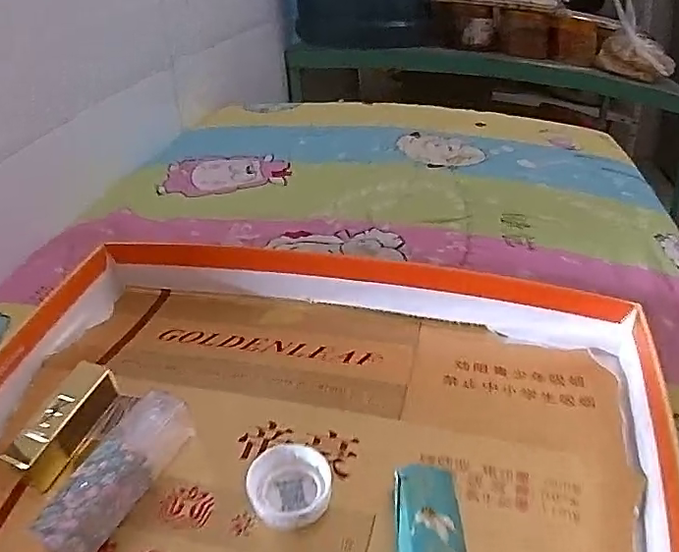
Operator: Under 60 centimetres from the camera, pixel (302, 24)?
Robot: no
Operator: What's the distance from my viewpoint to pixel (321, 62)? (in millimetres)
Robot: Looks like 1124 millimetres.
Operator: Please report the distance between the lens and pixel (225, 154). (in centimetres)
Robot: Roughly 57.7 centimetres.
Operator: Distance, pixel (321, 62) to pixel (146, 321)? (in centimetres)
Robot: Best guess: 92.2 centimetres.
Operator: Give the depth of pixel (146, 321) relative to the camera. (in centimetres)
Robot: It's 31.9 centimetres away.
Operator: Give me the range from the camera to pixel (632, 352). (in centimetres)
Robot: It's about 27.2 centimetres away.
